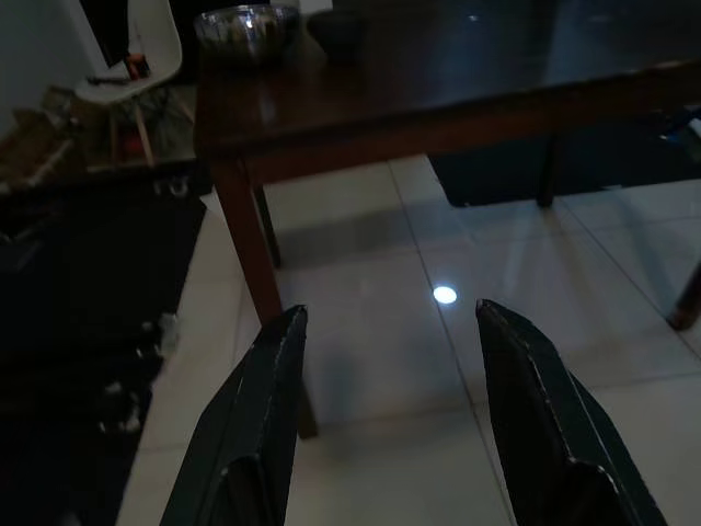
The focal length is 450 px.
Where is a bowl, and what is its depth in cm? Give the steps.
Position in the image: (259, 41)
Edge pixels: (198, 38), (296, 33)
Apparent size = √((296 - 198)² + (38 - 33)²) = 98 px
True size ≈ 15.4 cm
Depth = focal length × true size / apparent size = 450 × 15.4 / 98 = 70.7 cm
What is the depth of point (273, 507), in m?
0.071
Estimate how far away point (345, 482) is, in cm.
80.7
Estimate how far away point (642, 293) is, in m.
1.122
